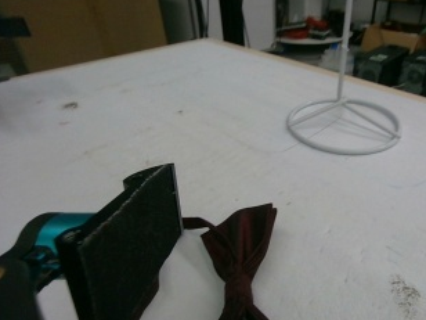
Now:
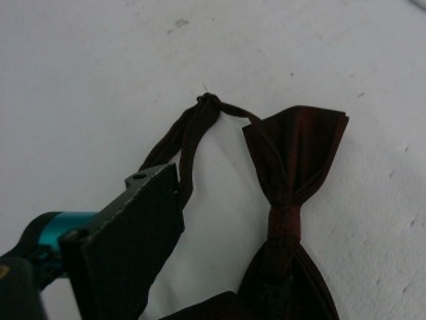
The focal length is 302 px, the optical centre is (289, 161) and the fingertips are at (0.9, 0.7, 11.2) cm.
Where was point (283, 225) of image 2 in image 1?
[236, 287]
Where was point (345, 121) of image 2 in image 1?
[273, 210]
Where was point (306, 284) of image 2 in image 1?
out of view
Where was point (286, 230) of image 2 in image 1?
[239, 291]
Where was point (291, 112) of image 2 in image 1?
[235, 215]
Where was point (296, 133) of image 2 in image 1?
[241, 226]
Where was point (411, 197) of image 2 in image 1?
[340, 262]
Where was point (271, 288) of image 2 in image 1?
out of view
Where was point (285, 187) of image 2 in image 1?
[235, 260]
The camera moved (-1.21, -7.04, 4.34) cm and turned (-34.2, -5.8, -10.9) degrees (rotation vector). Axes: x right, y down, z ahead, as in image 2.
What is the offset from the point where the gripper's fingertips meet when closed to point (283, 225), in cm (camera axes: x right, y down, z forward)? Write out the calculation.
Match in image 1: (236, 287)
Lens distortion: small
With the camera's turn undone = (236, 287) rotated by (34.2, 5.8, 10.9) degrees = (265, 91)
Parallax in y = 91 − 225 = -134 px
Pixels from centre = 91 − 161 = -70 px
Depth = (focal length × move down − pixels from centre × move ahead) ÷ parallax = (302 × (-7.04) − (-70) × 4.34) ÷ (-134) = (-2126.08 − (-303.8)) ÷ (-134) = -1822.28 ÷ (-134) = 13.6 cm
Right of the camera = (x − centre x) × depth ÷ focal length = (283 − 289) × 13.6 ÷ 302 = -0.3 cm
Down from the camera = (y − centre y) × depth ÷ focal length = (225 − 161) × 13.6 ÷ 302 = 2.9 cm
From the fingertips = (right, down, depth) − fingertips = (-0.3, 2.9, 13.6) − (0.9, 0.7, 11.2) = (-1.2, 2.2, 2.4) cm
Would closing now pinch that exact spot? no
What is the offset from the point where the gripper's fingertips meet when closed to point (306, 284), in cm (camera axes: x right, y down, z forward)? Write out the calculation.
Match in image 1: out of view, so can't triangulate
Estimated depth ≈ 13.5 cm
Right of the camera = (x − centre x) × depth ÷ focal length = (306 − 289) × 13.5 ÷ 302 = 0.8 cm
Down from the camera = (y − centre y) × depth ÷ focal length = (284 − 161) × 13.5 ÷ 302 = 5.5 cm
From the fingertips = (right, down, depth) − fingertips = (0.8, 5.5, 13.5) − (0.9, 0.7, 11.2) = (-0.1, 4.8, 2.3) cm
Would closing now pinch that exact spot? no
